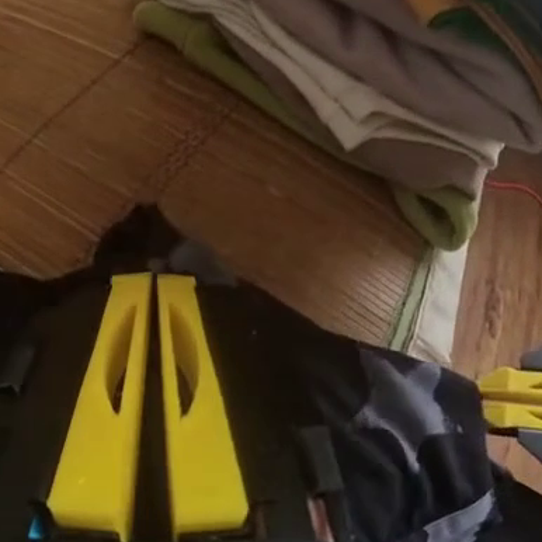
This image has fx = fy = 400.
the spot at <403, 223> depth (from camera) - 30.5 cm
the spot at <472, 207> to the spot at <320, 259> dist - 12.4 cm
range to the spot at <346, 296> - 26.3 cm
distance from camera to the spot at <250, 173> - 27.5 cm
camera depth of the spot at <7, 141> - 22.7 cm
